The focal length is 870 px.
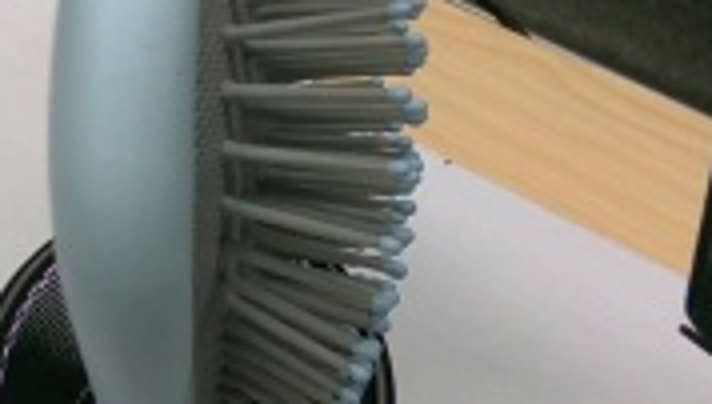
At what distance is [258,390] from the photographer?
0.115m

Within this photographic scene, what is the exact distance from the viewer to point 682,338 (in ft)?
1.061

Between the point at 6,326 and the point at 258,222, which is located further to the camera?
the point at 6,326

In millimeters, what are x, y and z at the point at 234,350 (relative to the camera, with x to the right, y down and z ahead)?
(-15, 18, 110)

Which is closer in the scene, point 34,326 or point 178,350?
point 178,350

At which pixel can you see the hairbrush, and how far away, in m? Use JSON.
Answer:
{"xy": [142, 150], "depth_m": 0.074}

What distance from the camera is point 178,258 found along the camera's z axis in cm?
8.1

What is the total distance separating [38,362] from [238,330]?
12.8cm

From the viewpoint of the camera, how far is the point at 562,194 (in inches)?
14.69

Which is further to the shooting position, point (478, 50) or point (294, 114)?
point (478, 50)

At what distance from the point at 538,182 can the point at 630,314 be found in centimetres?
7.0

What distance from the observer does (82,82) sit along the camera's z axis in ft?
0.239

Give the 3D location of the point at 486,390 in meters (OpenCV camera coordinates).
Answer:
(0.040, 0.060, 0.302)

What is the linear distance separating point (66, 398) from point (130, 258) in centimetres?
19.5

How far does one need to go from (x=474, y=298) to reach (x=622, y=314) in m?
0.050

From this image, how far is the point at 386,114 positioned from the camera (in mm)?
97

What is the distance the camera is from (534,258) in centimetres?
33.0

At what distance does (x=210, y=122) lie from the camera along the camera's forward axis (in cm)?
8.3
